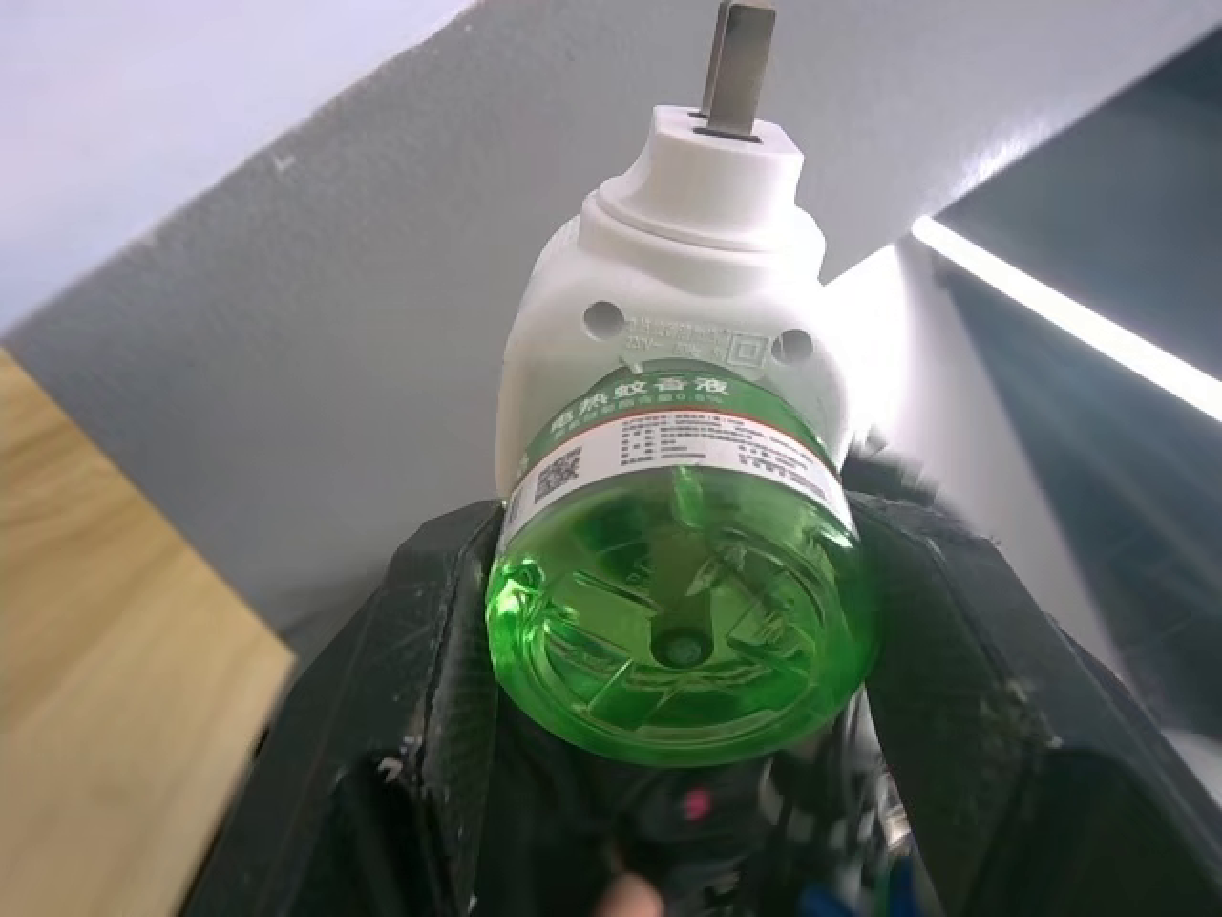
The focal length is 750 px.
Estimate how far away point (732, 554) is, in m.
0.077
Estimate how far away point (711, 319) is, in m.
0.097
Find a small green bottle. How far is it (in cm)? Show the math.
Pixel: (680, 602)
Edge pixels: (658, 372), (694, 764)
Size in pixels = √((694 − 658)² + (764 − 372)²) = 394 px
Actual size ≈ 4.6 cm
Depth = focal length × actual size ÷ size in pixels = 750 × 4.6 ÷ 394 = 8.8 cm
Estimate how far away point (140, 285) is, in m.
0.544
